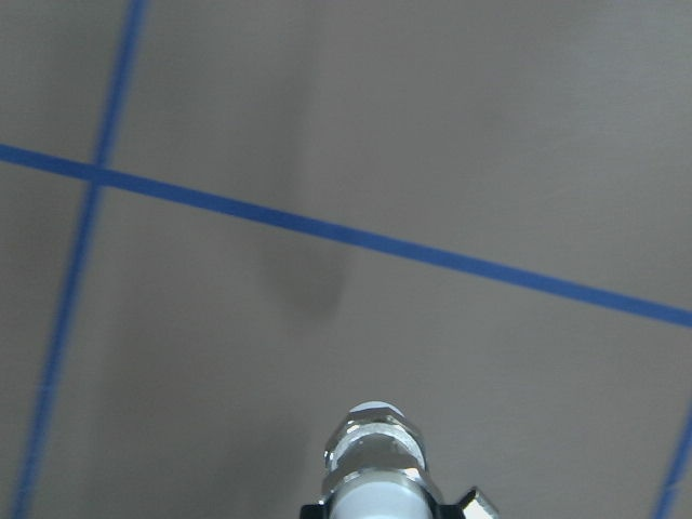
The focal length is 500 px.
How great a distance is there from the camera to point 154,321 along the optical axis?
0.319 meters

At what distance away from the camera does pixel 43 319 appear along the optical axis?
0.320m

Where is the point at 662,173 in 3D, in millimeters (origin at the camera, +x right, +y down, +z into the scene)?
(193, -54, 305)

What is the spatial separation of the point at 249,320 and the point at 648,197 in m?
0.258

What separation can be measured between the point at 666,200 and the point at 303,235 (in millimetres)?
224

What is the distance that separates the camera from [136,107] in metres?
0.306

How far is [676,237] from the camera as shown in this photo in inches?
12.14

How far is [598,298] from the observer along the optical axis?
0.313m

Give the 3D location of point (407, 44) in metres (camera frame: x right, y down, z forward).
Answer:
(0.037, -0.130, 0.300)

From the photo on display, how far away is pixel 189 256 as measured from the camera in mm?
315

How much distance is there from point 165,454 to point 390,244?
0.657ft

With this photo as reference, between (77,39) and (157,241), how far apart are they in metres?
0.130

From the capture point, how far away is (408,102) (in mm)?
303

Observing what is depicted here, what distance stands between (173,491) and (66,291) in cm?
14.8

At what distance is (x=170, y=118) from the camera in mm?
306

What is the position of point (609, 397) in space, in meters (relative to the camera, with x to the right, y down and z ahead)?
(0.168, 0.086, 0.319)

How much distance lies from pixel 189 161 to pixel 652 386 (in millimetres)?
323

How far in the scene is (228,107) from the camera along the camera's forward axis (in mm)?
305

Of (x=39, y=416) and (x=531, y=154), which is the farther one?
(x=39, y=416)
